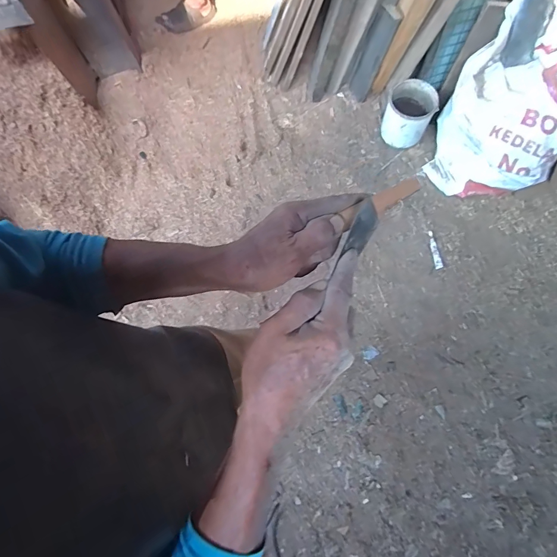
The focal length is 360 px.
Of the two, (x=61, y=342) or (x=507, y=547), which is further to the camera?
(x=507, y=547)

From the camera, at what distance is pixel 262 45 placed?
163.1cm

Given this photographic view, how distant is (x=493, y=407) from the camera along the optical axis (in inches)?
52.07

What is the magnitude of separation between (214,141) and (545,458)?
175.0cm

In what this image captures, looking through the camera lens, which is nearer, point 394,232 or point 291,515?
point 291,515

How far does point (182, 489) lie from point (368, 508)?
1144 millimetres

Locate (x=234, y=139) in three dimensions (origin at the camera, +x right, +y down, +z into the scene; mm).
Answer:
(-191, -600, 1575)

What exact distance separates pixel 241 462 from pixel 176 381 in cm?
19.0

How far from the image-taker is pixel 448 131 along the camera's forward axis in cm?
138.1

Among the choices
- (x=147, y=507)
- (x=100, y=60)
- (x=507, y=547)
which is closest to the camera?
(x=147, y=507)

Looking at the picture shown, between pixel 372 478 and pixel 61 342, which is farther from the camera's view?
pixel 372 478

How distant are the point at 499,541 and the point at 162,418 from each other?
4.577 ft

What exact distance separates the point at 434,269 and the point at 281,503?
1016 millimetres

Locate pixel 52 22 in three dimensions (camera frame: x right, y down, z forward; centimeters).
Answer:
(-82.4, -93.3, 133.1)

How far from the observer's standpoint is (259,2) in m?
1.737

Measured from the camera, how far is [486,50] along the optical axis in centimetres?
117.3

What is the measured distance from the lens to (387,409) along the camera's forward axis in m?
1.300

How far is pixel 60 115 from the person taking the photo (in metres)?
1.349

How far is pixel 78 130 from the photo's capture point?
1401 mm

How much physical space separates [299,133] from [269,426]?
148.1 cm

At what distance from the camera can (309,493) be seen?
1.235 metres

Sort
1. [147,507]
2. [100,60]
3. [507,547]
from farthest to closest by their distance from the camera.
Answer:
[100,60]
[507,547]
[147,507]

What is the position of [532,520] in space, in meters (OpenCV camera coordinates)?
(0.852, 0.812, 1.221)
